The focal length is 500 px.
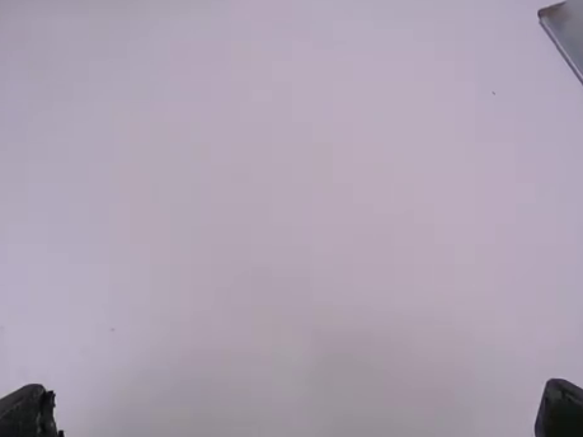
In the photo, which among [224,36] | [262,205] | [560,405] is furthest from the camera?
[224,36]

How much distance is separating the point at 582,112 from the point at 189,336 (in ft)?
0.795

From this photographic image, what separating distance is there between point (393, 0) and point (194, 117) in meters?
0.133

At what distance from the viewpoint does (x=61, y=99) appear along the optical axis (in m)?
0.207

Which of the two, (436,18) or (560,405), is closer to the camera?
(560,405)

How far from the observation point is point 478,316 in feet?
0.708

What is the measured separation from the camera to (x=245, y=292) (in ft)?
0.644

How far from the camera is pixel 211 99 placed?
0.732ft

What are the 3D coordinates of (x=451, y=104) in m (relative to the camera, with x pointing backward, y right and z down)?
(-0.254, 0.082, -0.058)

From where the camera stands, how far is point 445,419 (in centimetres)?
19.6

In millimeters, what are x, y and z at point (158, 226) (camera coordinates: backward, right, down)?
(-197, -53, 3)

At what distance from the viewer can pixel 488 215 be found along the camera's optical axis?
0.236m

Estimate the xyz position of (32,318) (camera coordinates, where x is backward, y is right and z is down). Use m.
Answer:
(-0.176, -0.092, 0.035)

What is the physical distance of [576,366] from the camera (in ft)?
0.716

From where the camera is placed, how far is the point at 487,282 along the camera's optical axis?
223 mm

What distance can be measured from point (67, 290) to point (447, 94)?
0.200m

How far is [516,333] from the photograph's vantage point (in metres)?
0.217

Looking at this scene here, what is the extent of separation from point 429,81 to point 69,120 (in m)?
0.173

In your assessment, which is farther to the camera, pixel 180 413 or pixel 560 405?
pixel 180 413

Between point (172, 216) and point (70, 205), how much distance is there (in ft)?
0.127

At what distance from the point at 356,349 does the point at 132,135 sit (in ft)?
0.418

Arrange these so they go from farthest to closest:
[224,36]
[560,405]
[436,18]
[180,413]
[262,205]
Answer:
1. [436,18]
2. [224,36]
3. [262,205]
4. [180,413]
5. [560,405]

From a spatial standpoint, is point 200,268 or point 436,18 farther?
point 436,18
